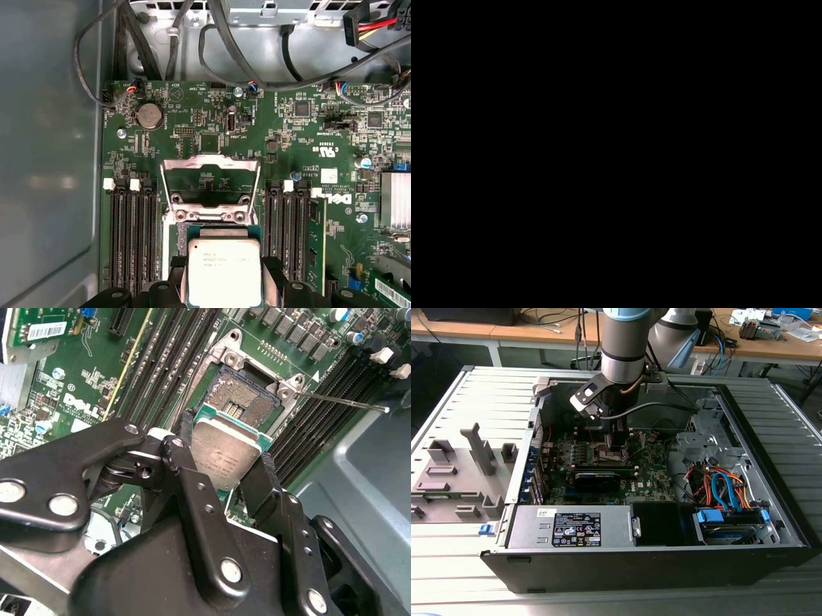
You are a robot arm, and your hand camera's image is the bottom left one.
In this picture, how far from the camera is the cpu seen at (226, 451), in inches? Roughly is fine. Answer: The cpu seen at (226, 451) sits about 6in away.
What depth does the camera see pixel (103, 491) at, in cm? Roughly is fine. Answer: It's about 10cm away.
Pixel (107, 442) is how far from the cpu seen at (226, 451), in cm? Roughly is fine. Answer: About 7cm apart.
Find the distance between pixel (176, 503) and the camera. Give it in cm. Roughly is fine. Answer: The camera is 9cm from pixel (176, 503).
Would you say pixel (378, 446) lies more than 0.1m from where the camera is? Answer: Yep.
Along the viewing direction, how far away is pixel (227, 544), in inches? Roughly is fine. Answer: I'd estimate 3in.
